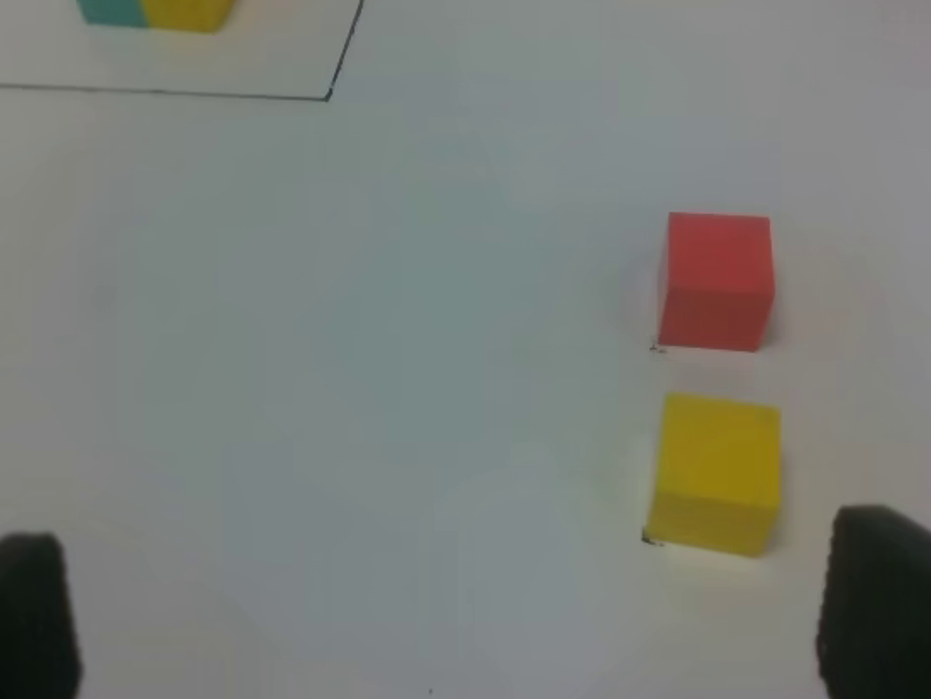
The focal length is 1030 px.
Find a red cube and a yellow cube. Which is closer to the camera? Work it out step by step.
Red cube: at (716, 282), depth ≈ 40.5 cm
Yellow cube: at (716, 475), depth ≈ 35.4 cm
Depths: 35.4 < 40.5
Closer: yellow cube
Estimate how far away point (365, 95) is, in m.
0.56
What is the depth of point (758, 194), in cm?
48.6
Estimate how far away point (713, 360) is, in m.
0.43
